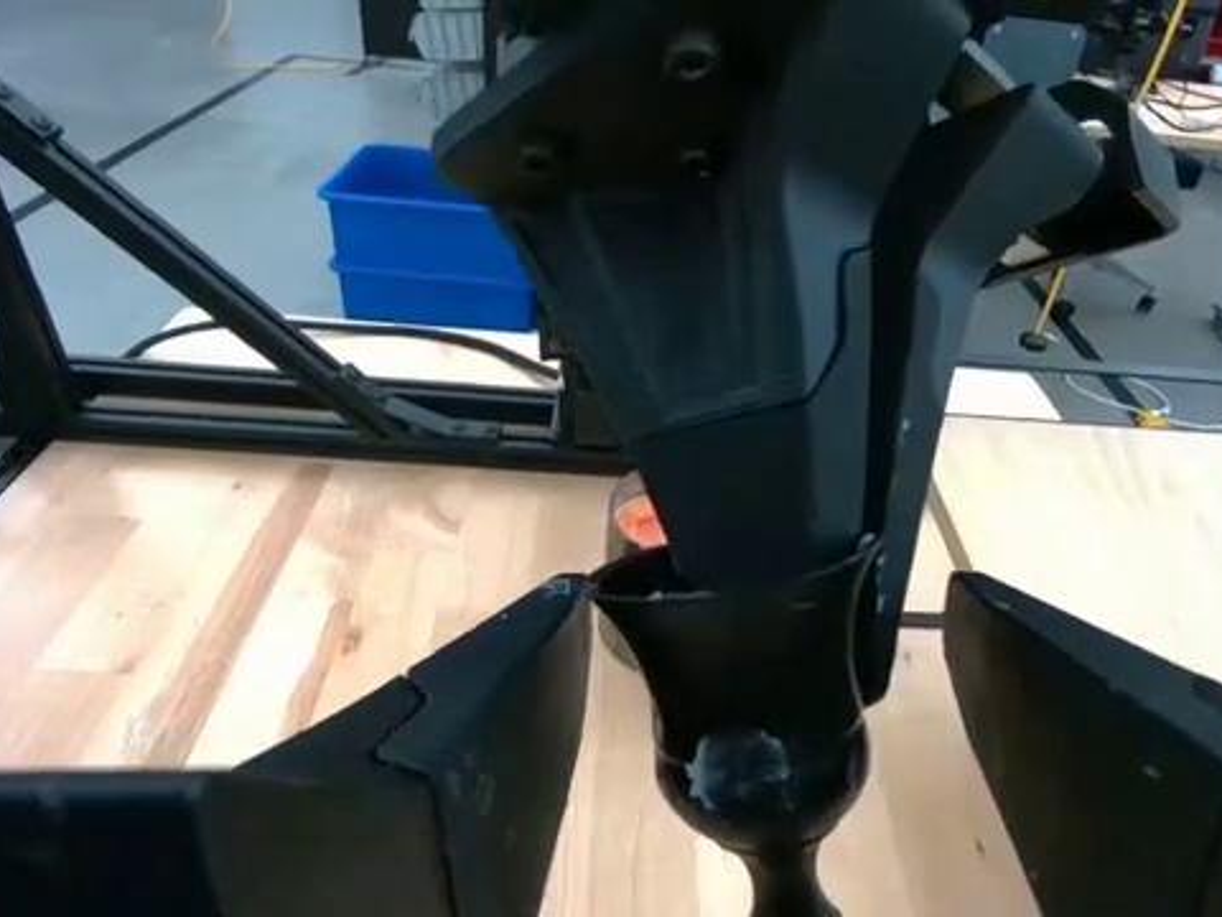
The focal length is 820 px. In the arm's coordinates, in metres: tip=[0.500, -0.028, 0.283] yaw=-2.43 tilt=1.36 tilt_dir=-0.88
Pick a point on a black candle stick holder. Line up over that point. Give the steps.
Black candle stick holder: at (744, 653)
Where the gripper would land: (764, 599)
Offset right in the image ≈ -0.005 m
Offset up in the image ≈ -0.022 m
Image right, in the arm's axes = (cos(yaw), sin(yaw)) = (cos(-2.43), sin(-2.43)) = (-0.757, -0.653)
Image up, in the arm's axes = (-sin(yaw), cos(yaw)) = (0.653, -0.757)
Move = offset right × image right + offset up × image up = -0.005 × (-0.757, -0.653) + (-0.022) × (0.653, -0.757) = (-0.011, 0.020) m
Goal = tip + move = (0.500, -0.028) + (-0.011, 0.020) = (0.489, -0.008) m
Length of the move = √((-0.011)² + 0.020²) = 0.023 m
Lined up before moving (within 0.02 m)? 0.023 ≥ 0.02, so no
